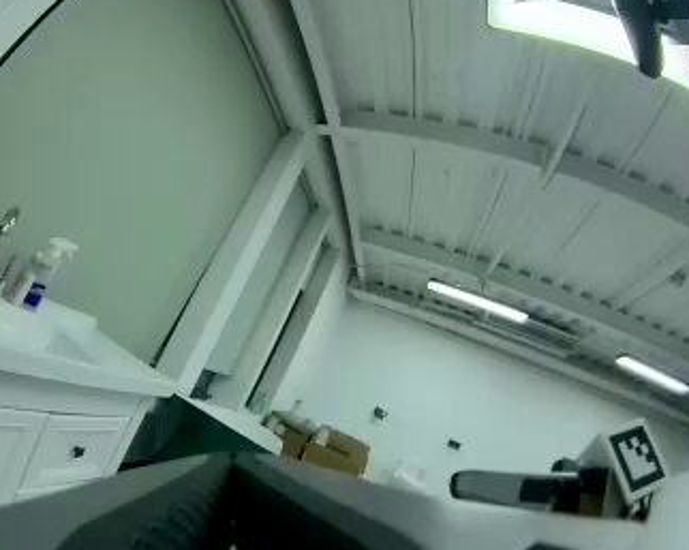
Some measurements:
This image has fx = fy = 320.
how far is it the drawer at <73, 450> to the surface at <463, 418>
I need it in centimeters. Tell me briefly.
roughly 482 cm
How far does the surface at <242, 401> lie from the point of view of this shot in centimeters? Answer in a sentence.
I'd say 261 cm.
